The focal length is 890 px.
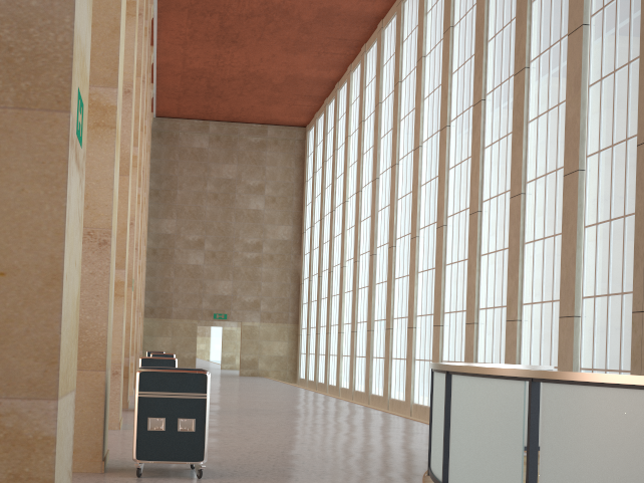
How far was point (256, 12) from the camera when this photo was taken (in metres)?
42.0

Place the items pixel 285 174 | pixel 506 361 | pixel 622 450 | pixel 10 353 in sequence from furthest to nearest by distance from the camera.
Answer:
pixel 285 174, pixel 506 361, pixel 622 450, pixel 10 353

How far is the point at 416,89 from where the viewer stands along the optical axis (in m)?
36.1

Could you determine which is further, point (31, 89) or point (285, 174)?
point (285, 174)

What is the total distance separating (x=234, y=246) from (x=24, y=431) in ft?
180

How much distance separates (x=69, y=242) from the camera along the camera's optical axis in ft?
21.7

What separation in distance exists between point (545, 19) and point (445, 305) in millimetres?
10382

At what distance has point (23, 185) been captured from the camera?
627 centimetres

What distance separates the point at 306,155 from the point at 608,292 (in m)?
42.7

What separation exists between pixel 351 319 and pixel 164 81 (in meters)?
18.8

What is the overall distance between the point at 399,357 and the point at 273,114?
2735 centimetres

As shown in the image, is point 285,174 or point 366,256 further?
point 285,174

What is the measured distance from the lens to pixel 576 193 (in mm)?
21979

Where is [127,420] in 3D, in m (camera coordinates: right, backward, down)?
(-4.78, -21.33, 4.39)

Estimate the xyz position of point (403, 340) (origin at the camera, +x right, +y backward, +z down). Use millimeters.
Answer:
(3297, -36001, 4026)

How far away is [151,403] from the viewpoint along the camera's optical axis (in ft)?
40.1

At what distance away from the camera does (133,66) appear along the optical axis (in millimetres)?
19816

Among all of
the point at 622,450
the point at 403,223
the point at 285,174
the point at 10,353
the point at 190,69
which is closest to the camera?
the point at 10,353

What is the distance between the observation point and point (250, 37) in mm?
45221

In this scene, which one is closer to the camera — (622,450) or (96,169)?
(622,450)

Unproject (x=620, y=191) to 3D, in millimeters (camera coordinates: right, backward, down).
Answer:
(6535, -20242, -1065)

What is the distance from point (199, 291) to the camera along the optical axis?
5992cm

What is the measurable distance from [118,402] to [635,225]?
457 inches
